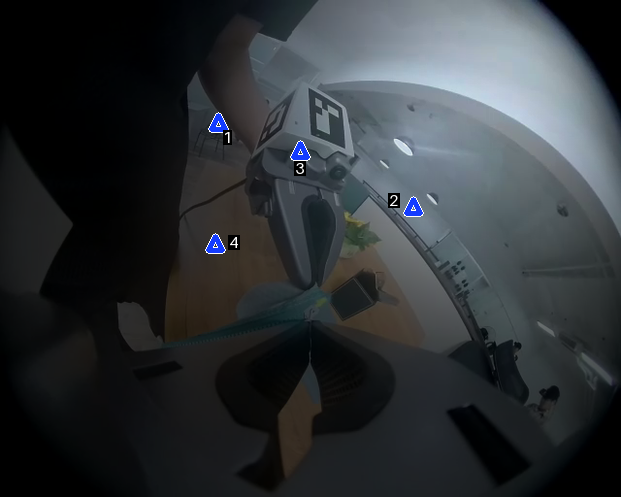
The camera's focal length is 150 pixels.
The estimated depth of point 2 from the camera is 4.382 metres.
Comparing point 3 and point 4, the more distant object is point 4.
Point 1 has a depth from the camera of 1.821 metres.
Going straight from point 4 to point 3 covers 0.315 metres.
